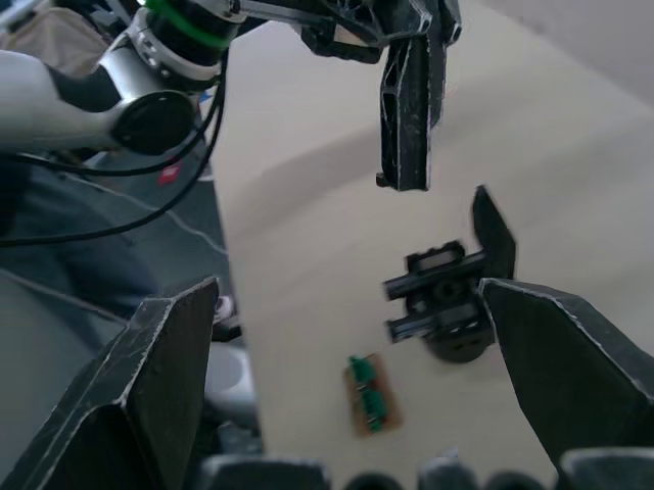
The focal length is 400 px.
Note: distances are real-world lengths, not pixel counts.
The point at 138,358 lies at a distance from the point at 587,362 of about 0.074 m.
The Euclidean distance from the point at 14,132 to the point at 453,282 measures 0.300 m.
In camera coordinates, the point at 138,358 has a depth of 0.064 m.
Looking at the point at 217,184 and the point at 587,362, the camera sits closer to the point at 587,362.
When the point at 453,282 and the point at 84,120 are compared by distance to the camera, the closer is the point at 453,282.
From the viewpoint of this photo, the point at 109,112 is 0.286 m away.
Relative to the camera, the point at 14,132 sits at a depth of 0.265 m.
